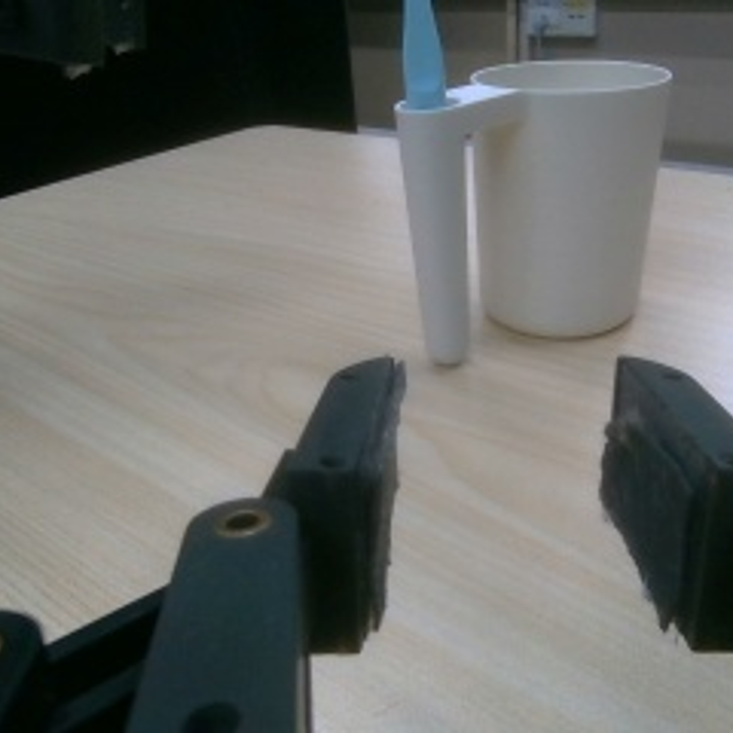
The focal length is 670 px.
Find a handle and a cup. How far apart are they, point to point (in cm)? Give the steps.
Handle: pixel (435, 129), depth: about 20.9 cm
Cup: pixel (560, 120), depth: about 22.5 cm
Offset in the image plane: about 4.3 cm
Depth offset = 22.5 - 20.9 = 1.6 cm
Straight-line distance = sqrt(offset in the image plane^2 + depth offset^2) = sqrt(4.3^2 + 1.6^2) = 4.6 cm
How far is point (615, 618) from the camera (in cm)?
16.4
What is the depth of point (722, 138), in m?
1.537
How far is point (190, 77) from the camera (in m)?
0.959
